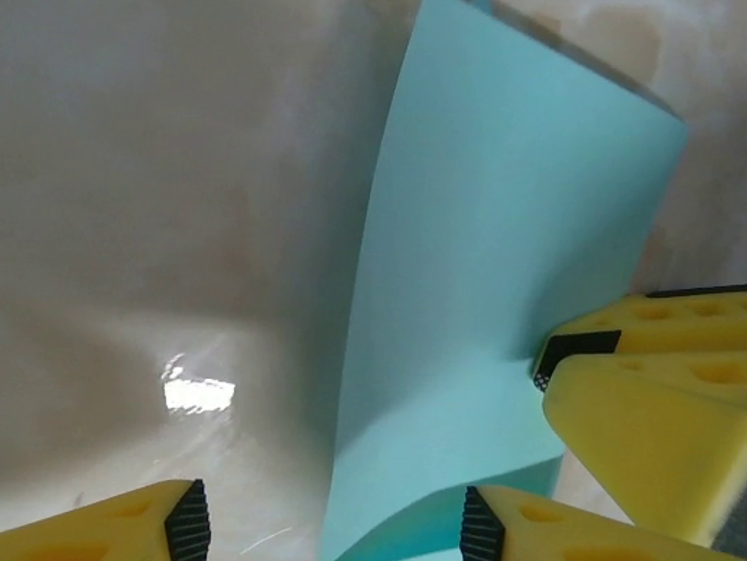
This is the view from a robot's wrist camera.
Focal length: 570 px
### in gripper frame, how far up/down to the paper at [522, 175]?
43 millimetres up

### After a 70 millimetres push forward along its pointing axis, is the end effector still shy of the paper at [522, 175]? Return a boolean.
false

